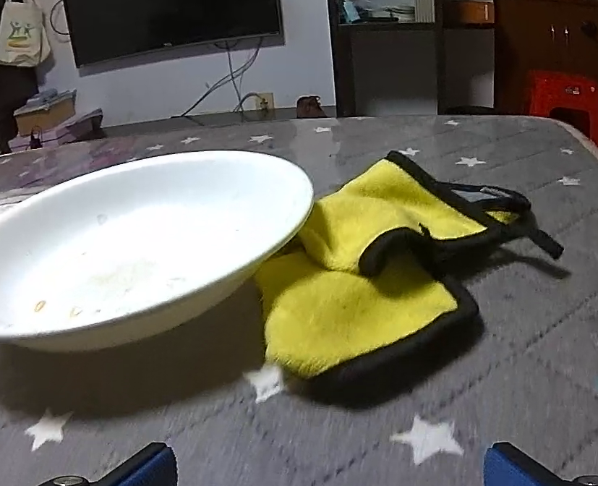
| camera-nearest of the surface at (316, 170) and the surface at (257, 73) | surface at (316, 170) |
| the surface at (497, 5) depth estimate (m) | 1.993 |
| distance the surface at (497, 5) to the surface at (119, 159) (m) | 1.957 |
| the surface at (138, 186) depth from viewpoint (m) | 0.386 |
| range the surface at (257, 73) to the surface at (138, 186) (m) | 2.141 |
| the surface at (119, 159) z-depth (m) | 0.580 |
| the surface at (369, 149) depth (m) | 0.496 |
